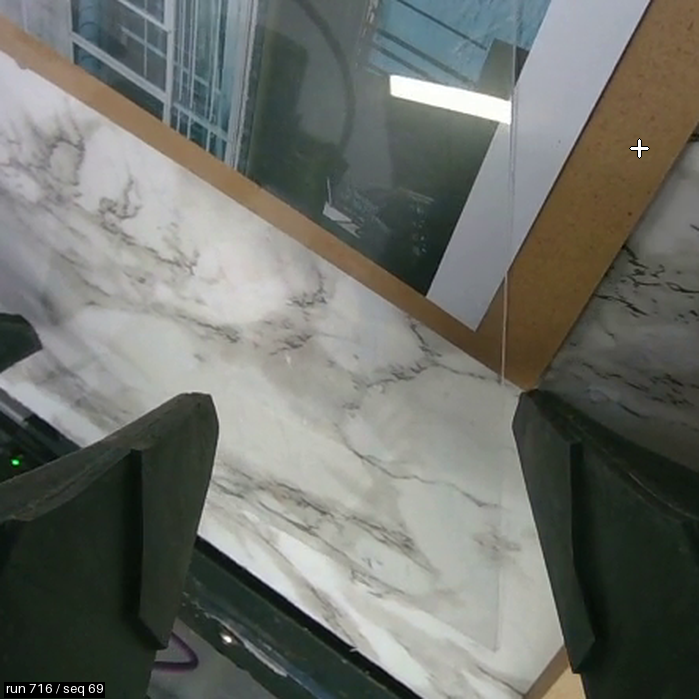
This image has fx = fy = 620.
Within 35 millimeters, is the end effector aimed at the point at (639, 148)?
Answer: no
